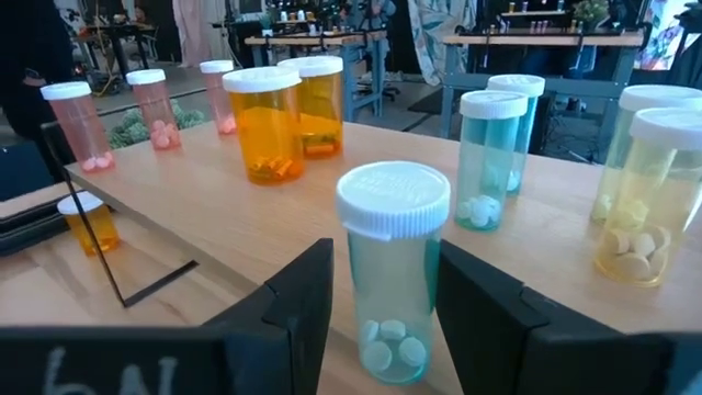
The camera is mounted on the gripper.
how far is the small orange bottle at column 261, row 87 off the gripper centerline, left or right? 0.062m left
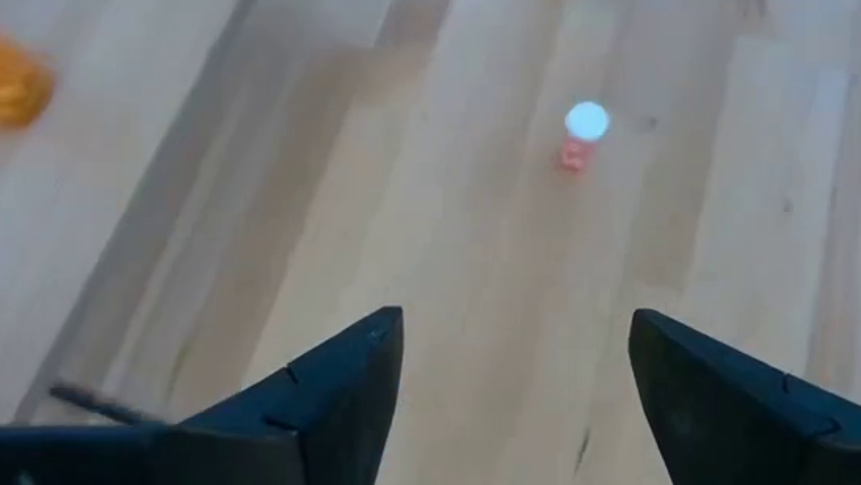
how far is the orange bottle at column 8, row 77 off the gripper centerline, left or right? 0.222m left
